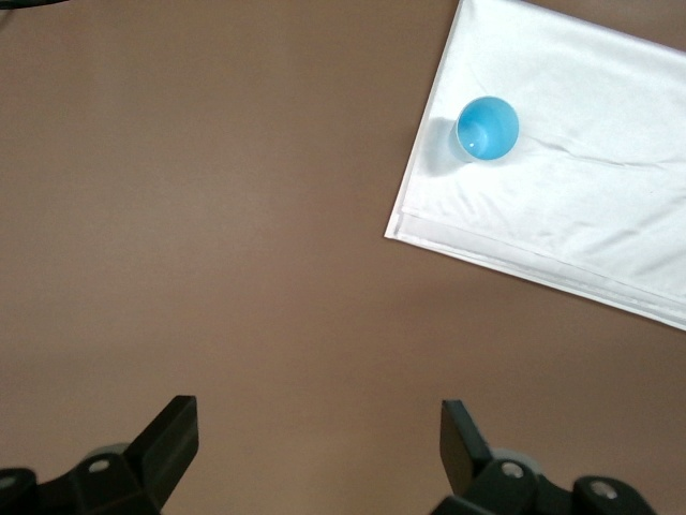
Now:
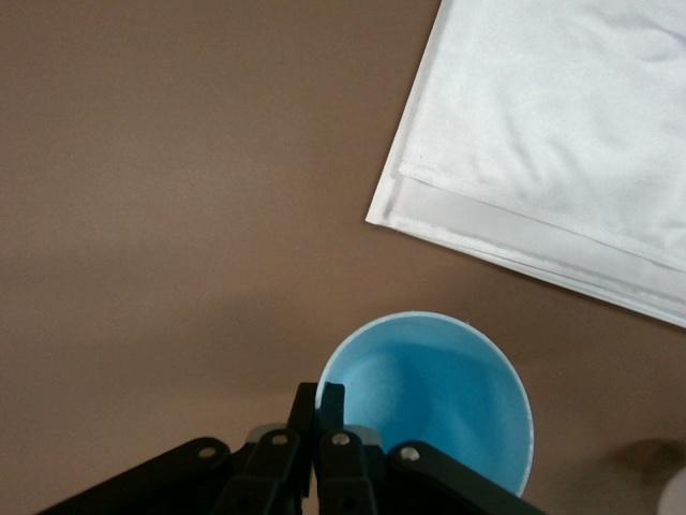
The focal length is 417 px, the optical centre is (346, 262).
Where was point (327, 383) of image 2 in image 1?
on the gripper
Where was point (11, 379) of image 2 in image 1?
[185, 331]
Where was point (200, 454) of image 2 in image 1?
on the gripper
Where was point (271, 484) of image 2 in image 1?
on the gripper
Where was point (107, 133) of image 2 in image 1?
[246, 193]
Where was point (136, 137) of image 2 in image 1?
[261, 195]
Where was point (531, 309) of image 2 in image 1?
[474, 281]
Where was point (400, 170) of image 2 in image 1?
[402, 209]
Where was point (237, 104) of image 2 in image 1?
[315, 177]
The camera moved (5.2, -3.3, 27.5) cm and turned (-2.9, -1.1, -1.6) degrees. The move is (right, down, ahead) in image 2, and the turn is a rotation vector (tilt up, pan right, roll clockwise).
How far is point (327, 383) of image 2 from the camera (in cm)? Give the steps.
In image 1: it moves with the camera, so can't triangulate
Estimated depth ~ 15.7 cm
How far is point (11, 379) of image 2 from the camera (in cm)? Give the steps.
In image 1: (185, 331)
Lens distortion: small
Corrected for the turn = (185, 331) rotated by (2.9, 1.1, 1.6) degrees = (194, 305)
Parallax in x = 194 - 11 = 183 px
Pixels from centre = 194 - 346 = -152 px
Depth = (focal length * move right - pixels from centre * move ahead) / parallax = (417 * 5.2 - (-152) * 27.5) / 183 = (2168.4 - (-4180)) / 183 = 6348.4 / 183 = 34.7 cm
